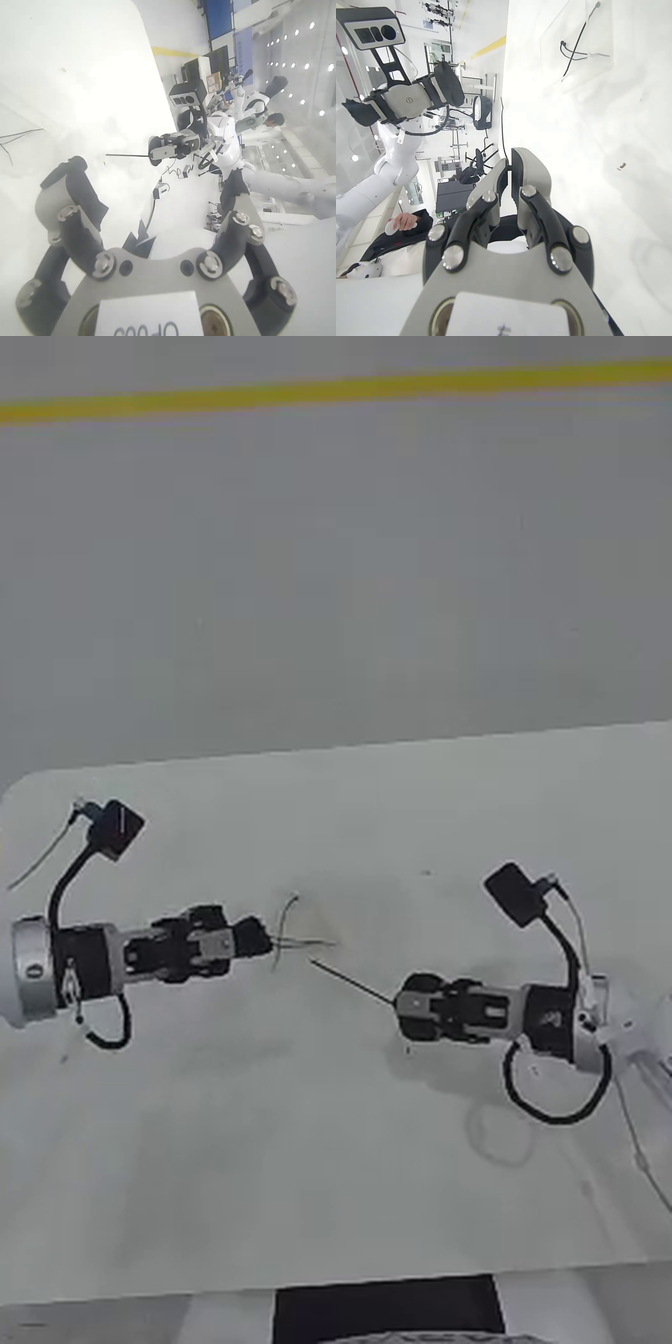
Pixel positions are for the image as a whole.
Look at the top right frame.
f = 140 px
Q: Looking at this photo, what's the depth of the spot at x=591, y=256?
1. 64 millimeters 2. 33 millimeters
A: 1
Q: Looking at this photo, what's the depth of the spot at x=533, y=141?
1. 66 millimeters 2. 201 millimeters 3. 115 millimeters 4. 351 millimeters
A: 4
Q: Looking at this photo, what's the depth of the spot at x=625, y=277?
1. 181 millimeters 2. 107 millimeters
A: 1
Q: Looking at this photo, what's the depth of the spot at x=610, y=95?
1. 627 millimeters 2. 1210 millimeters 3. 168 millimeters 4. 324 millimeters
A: 3
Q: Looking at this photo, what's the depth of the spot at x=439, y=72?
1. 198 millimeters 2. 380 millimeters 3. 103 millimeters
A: 1
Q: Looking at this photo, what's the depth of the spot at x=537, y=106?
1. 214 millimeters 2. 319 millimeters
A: 2
